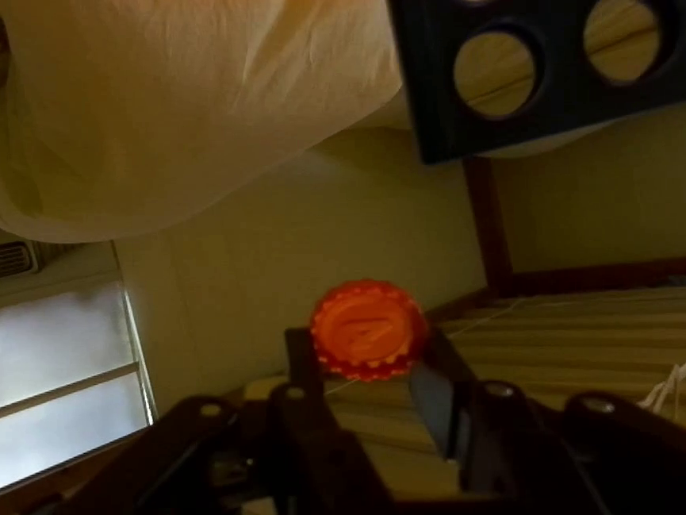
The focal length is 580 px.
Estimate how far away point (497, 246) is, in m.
2.018
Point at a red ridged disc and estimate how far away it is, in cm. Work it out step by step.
Pixel: (366, 328)
Edges: (369, 279), (369, 381)
Apparent span = 381 − 279 = 102 px
Actual span ≈ 2.6 cm
Depth = focal length × actual span ÷ apparent span = 580 × 2.6 ÷ 102 = 14.8 cm
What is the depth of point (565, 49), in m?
0.160
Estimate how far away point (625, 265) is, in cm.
168.0
